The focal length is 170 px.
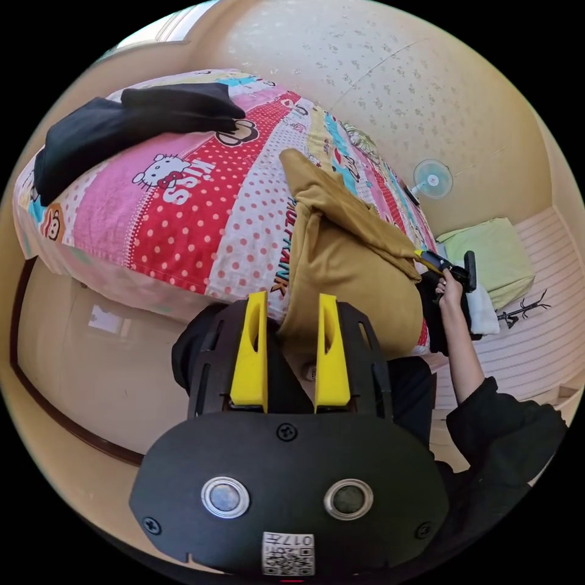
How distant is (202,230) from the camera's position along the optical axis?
0.603ft

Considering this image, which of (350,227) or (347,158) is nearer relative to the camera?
(350,227)

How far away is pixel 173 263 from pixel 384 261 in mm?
419

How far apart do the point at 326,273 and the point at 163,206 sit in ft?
0.83

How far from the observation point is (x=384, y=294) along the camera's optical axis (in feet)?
1.13

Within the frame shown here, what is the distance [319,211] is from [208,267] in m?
0.19

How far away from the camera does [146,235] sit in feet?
0.50

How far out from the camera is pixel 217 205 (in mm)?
195

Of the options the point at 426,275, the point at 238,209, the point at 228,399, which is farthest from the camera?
the point at 426,275

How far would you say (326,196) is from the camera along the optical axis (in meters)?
0.26

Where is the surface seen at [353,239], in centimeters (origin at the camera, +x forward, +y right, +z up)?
(32.6, 11.7, 12.2)

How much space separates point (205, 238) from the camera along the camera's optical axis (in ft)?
0.61

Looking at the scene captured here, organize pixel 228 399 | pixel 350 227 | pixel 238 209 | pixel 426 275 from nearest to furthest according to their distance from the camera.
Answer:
pixel 228 399 → pixel 238 209 → pixel 350 227 → pixel 426 275

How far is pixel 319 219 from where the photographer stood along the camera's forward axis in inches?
10.34

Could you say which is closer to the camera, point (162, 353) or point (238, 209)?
point (238, 209)

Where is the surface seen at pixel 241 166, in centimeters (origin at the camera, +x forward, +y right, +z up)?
(24.5, -9.8, 23.9)

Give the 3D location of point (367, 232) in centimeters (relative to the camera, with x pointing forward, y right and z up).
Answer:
(34.2, 15.7, 14.7)

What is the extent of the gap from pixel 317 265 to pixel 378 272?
0.17m

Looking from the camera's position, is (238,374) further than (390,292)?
No

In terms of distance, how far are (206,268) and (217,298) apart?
0.143 ft

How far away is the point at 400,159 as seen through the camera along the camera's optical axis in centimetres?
112.9

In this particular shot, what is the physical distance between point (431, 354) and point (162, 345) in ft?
3.72

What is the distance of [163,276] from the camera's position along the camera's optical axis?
0.18m
